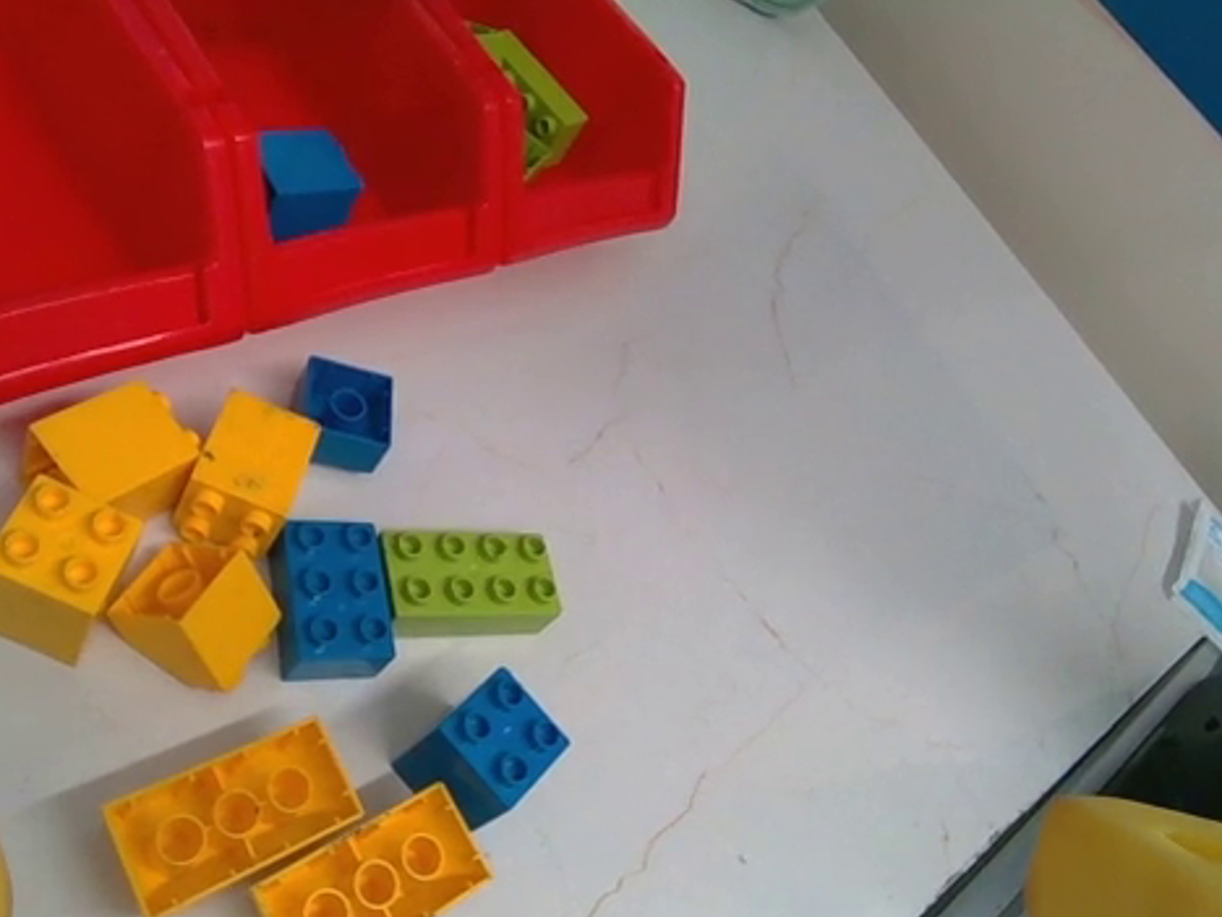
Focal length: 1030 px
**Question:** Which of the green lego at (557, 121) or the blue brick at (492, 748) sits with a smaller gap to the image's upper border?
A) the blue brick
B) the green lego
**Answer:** B

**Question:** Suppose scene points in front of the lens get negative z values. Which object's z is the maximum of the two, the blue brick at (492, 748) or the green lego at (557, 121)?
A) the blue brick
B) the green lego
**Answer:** A

